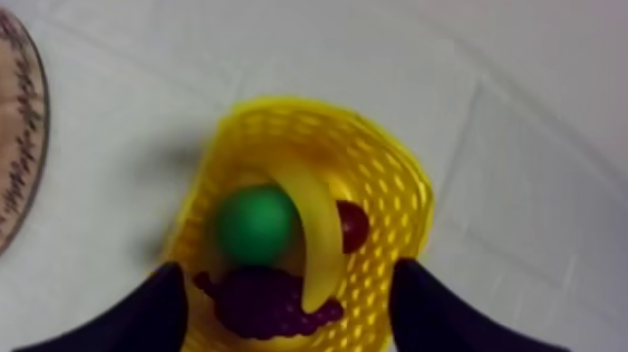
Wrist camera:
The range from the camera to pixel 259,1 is 0.412 meters.
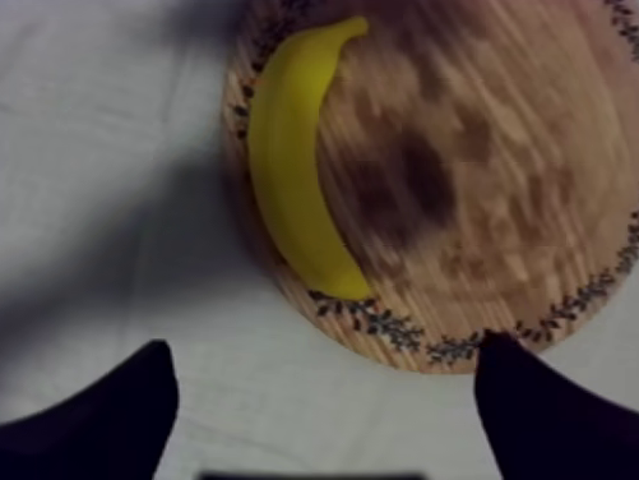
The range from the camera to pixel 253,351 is 0.283 meters.
